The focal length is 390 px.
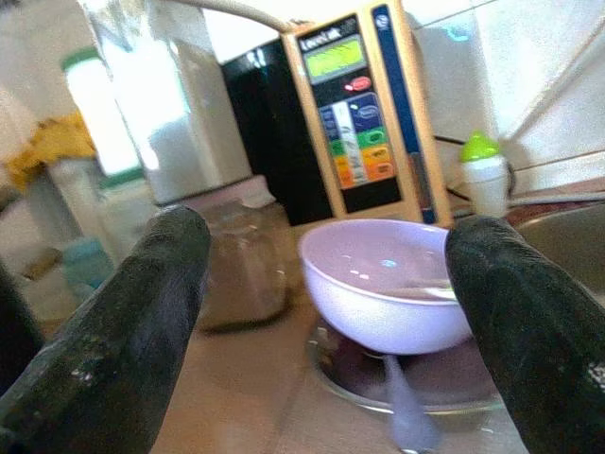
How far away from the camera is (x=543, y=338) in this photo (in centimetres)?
6.4

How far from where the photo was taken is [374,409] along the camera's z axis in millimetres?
236

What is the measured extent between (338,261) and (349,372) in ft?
0.279

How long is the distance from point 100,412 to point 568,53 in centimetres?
65.8

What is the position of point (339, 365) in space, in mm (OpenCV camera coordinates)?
(27, 103, 288)

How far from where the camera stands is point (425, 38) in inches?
21.77

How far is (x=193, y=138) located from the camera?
14.14 inches

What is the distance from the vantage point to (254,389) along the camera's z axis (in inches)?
11.59

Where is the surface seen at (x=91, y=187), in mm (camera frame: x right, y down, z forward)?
(-341, -66, 605)

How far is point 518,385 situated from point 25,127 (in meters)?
0.890

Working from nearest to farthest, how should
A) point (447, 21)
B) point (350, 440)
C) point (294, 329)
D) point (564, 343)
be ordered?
point (564, 343) → point (350, 440) → point (294, 329) → point (447, 21)

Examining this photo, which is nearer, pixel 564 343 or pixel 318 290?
pixel 564 343

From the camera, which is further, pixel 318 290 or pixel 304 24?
pixel 304 24

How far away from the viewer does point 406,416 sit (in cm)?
21.2

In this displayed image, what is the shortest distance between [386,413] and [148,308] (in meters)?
0.207

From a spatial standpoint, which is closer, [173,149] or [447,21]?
[173,149]

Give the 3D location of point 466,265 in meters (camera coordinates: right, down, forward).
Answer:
(0.038, 0.008, 0.089)

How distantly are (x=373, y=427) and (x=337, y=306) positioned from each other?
2.85 inches

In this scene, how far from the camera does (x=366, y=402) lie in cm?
24.0

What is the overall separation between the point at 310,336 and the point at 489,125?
1.409 ft

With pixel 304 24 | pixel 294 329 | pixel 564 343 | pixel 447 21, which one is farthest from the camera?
pixel 447 21

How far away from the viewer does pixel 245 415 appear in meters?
0.267

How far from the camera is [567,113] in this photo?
0.535m
